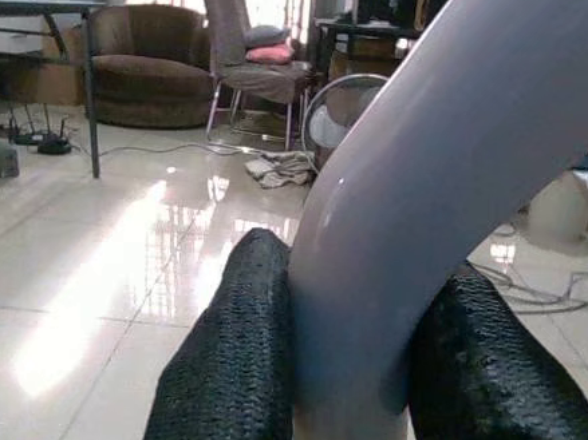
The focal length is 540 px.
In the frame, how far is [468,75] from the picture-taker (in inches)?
2.49

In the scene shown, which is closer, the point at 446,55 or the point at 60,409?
the point at 446,55

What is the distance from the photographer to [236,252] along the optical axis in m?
0.091

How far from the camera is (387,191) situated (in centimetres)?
6.8

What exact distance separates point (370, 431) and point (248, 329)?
1.12 inches

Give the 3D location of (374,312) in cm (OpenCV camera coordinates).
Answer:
(1.1, 1.2, 7.2)

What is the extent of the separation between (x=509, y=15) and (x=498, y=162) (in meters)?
0.017

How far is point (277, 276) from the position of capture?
0.083 metres

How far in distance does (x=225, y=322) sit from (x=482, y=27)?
48 mm

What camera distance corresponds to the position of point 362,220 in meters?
0.069

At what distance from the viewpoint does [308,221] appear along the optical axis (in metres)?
0.077

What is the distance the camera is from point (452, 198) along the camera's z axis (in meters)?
0.066

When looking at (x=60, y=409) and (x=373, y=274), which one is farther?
(x=60, y=409)

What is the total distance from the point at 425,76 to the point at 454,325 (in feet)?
0.104

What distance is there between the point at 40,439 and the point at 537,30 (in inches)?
40.16

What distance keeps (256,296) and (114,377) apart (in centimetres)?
106.1

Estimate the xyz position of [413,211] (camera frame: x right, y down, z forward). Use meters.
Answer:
(0.015, -0.001, 0.067)

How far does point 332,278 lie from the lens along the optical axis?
0.239ft

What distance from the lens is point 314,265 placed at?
75mm

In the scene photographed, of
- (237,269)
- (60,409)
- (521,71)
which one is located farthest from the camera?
(60,409)

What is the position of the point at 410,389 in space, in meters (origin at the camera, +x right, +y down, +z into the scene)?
(0.017, 0.024, 0.077)

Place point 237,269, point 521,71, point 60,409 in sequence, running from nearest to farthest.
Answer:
point 521,71 < point 237,269 < point 60,409
